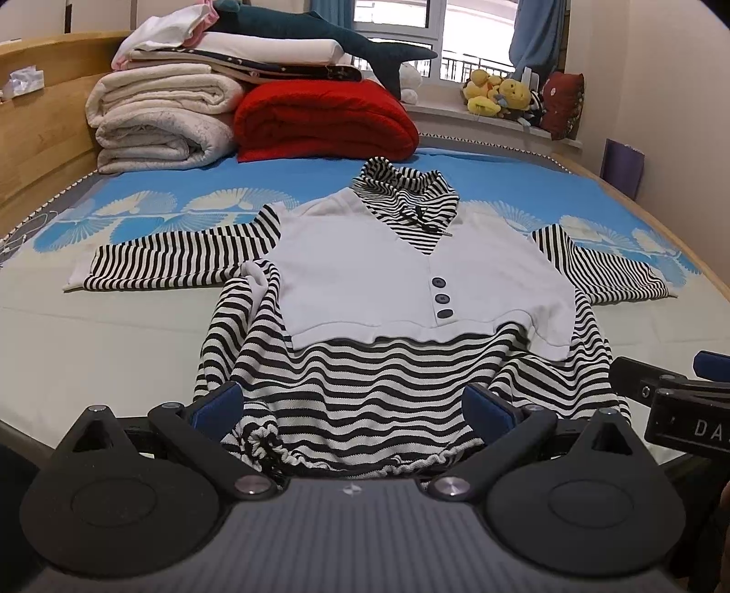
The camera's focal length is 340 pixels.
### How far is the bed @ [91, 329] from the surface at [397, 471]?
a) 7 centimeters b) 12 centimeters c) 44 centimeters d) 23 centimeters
c)

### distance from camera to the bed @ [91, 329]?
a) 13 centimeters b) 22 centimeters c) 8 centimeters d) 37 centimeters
d)

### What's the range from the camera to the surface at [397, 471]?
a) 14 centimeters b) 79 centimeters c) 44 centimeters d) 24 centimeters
d)

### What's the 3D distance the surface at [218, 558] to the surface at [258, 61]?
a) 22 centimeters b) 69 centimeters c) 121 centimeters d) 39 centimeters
c)

